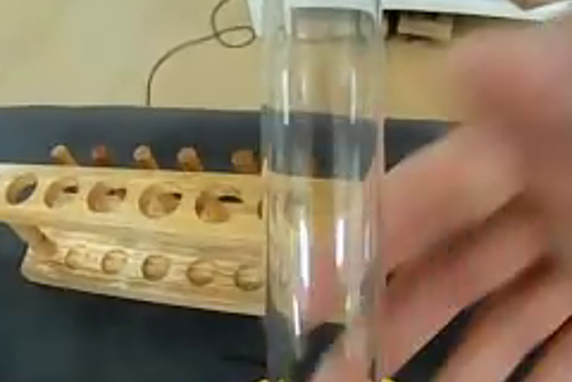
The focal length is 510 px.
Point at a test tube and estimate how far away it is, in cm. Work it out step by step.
Pixel: (320, 113)
Opposite edges: (268, 280), (380, 280)
Size in pixels = 380 - 268 = 112 px
Real size ≈ 2.2 cm
Distance from the camera = focal length * real size / size in pixels = 510 * 2.2 / 112 = 10.0 cm
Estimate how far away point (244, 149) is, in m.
0.356
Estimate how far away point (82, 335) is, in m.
0.275
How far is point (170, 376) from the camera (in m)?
0.260
